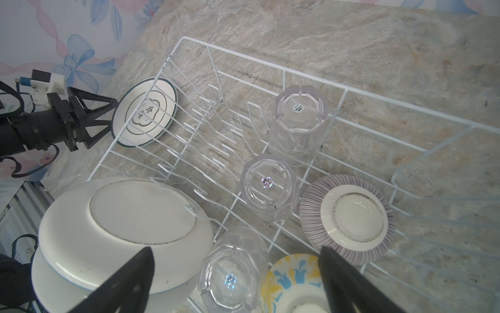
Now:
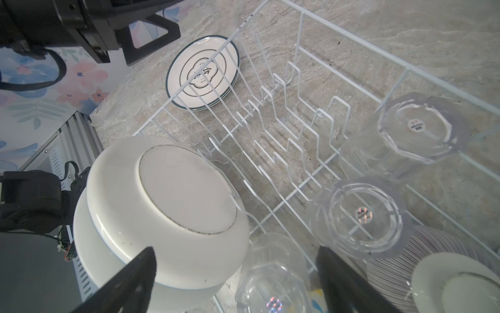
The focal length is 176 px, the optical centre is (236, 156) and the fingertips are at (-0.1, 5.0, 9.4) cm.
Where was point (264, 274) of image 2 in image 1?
[219, 258]
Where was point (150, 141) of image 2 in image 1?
[100, 182]
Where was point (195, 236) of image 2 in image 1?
[155, 247]
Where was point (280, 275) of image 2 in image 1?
[231, 254]
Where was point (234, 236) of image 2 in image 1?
[195, 238]
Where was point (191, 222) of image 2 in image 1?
[149, 237]
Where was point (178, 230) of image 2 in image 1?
[136, 246]
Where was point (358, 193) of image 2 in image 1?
[259, 168]
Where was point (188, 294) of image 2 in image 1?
[156, 300]
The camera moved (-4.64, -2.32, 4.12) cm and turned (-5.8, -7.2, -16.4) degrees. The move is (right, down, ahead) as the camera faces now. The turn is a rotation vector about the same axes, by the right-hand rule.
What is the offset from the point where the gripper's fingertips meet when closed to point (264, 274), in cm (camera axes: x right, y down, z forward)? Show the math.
In image 1: (219, 258)
Lens distortion: small
Corrected for the turn = (219, 258) rotated by (5.8, 7.2, 16.4) degrees = (217, 229)
Parallax in x = 217 − 264 = -47 px
Pixels from centre = 217 − 236 = -19 px
Depth = (focal length × move right − pixels from centre × move ahead) / parallax = (176 × (-4.64) − (-19) × 4.12) / (-47) = (-816.64 − (-78.28)) / (-47) = -738.36 / (-47) = 15.7 cm
Right of the camera ≈ 2.6 cm
Down from the camera ≈ 9.9 cm
Offset = (right, down, depth) − fingertips = (2.6, 9.9, 15.7) − (-0.1, 5.0, 9.4) = (2.7, 4.9, 6.3) cm
Between the fingers? no
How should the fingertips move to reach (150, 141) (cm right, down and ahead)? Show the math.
In image 1: (100, 182)
Lens distortion: small
Corrected for the turn = (100, 182) rotated by (5.8, 7.2, 16.4) degrees = (133, 130)
Parallax in x = 133 − 150 = -17 px
Pixels from centre = 133 − 236 = -103 px
Depth = (focal length × move right − pixels from centre × move ahead) / parallax = (176 × (-4.64) − (-103) × 4.12) / (-17) = (-816.64 − (-424.36)) / (-17) = -392.28 / (-17) = 23.1 cm
Right of the camera ≈ -11.3 cm
Down from the camera ≈ -1.8 cm
Offset = (right, down, depth) − fingertips = (-11.3, -1.8, 23.1) − (-0.1, 5.0, 9.4) = (-11.2, -6.8, 13.7) cm
Between the fingers? no
